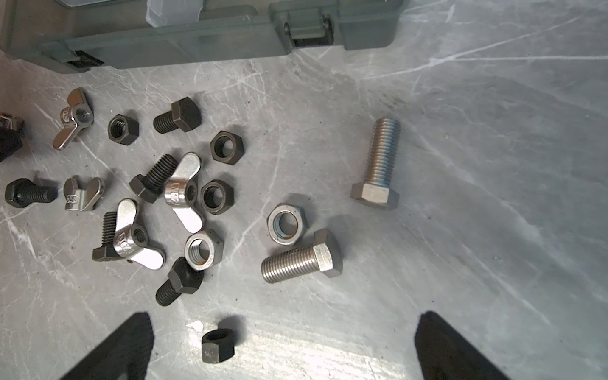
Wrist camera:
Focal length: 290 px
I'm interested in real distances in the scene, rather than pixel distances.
Q: Can you measure point [16, 330] to point [243, 123]?
A: ~27.0 cm.
Q: Check which of point [16, 330] and point [354, 273] is farther from the camera.
A: Point [16, 330].
Q: Let me know whether point [243, 123] is farther from the camera than 10 cm.
A: Yes.
Q: farther from camera: point [152, 130] than point [412, 331]?
A: Yes.
Q: Work out how far point [269, 375] is from point [288, 230].
A: ~8.9 cm.
Q: I'd like to know the distance between point [412, 331] and point [354, 273].
A: ~4.3 cm.
Q: Please tell me the depth of point [269, 375] as seen from the camera.
A: ~19.6 cm.
Q: How far into the scene is point [288, 230], counting from the camera?
A: ~19.6 cm.
